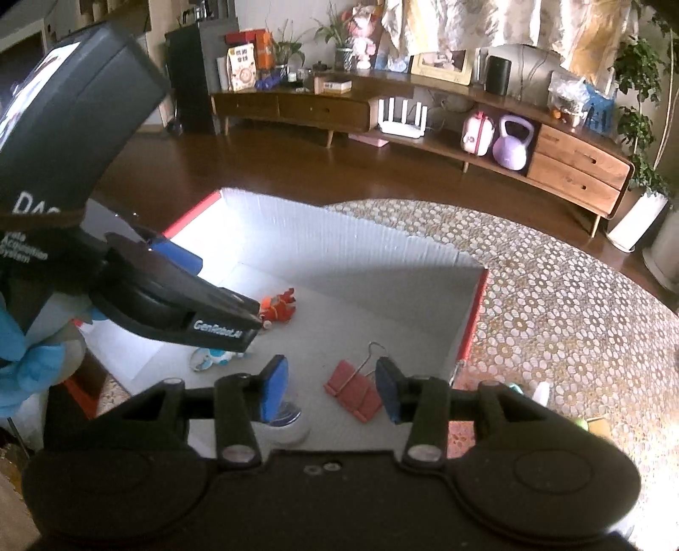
the surface at x=427, y=92 camera distance (inches)	56.6
distance the surface at x=448, y=42 to the surface at x=258, y=390 (inches)	69.5
the surface at x=259, y=91 observed depth (inches)	63.3
depth reading for the surface at x=361, y=495 (inches)	1.8
the surface at x=448, y=42 depth value (inches)	45.4
the surface at x=458, y=179 farther than the surface at x=258, y=390 by (inches)	55.2
camera-to-surface at x=222, y=367 distance (inches)	11.3
